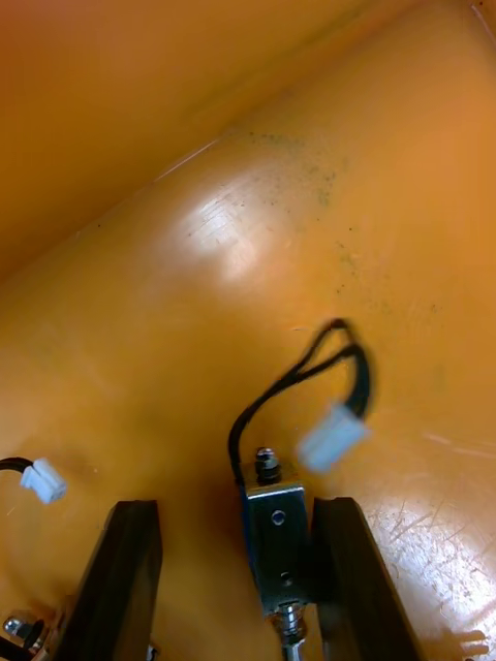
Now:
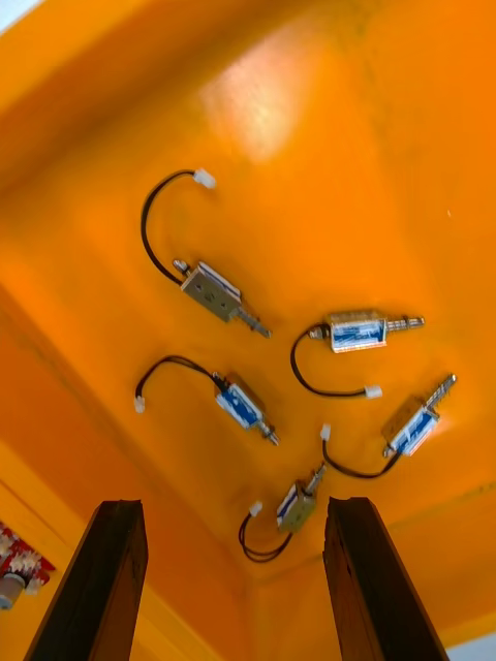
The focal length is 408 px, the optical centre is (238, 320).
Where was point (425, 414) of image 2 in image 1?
out of view
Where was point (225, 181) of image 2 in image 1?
[109, 449]
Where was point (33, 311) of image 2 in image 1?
out of view
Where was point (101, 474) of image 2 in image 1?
out of view
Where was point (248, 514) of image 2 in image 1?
out of view
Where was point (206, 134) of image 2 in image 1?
[68, 373]
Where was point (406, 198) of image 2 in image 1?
[439, 451]
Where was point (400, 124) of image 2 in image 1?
[409, 333]
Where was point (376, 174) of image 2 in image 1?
[381, 415]
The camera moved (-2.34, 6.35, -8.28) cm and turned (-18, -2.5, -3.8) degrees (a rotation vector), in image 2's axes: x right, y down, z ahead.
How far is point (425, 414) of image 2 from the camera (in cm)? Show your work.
In image 1: out of view, so can't triangulate
Depth by eye ≈ 22.7 cm
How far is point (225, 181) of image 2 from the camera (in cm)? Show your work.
In image 1: (109, 449)
Lens distortion: small
Without the rotation = (109, 449) rotated by (18, 2.5, 3.8) degrees = (130, 308)
Disparity in y = 308 - 181 = 127 px
Pixels from centre = 308 - 320 = -12 px
Depth = (focal length × move down - pixels from centre × move ahead) / disparity = (408 × 6.35 - (-12) × (-8.28)) / 127 = (2590.8 - 99.36) / 127 = 2491.44 / 127 = 19.6 cm
